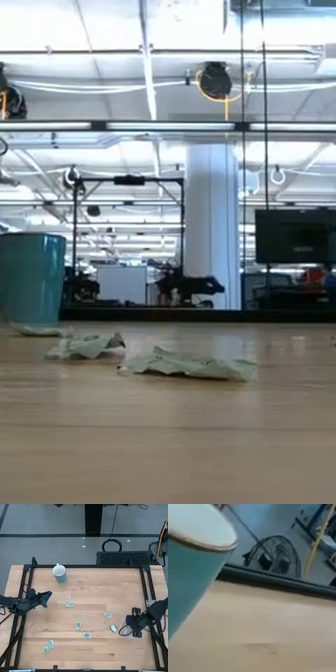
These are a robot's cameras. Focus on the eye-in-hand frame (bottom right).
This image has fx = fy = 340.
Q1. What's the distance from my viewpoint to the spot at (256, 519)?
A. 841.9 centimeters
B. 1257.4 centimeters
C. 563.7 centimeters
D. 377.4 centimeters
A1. D.

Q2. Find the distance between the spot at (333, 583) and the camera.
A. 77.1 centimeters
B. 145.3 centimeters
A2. A.

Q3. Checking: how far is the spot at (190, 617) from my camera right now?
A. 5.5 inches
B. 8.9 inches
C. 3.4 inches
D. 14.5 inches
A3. D.

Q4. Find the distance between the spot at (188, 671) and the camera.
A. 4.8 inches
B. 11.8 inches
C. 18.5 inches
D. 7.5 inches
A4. B.

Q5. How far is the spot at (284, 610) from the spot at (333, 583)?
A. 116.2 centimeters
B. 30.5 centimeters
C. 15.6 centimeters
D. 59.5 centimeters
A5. B.

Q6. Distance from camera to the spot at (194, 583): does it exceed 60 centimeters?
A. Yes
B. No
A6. B.

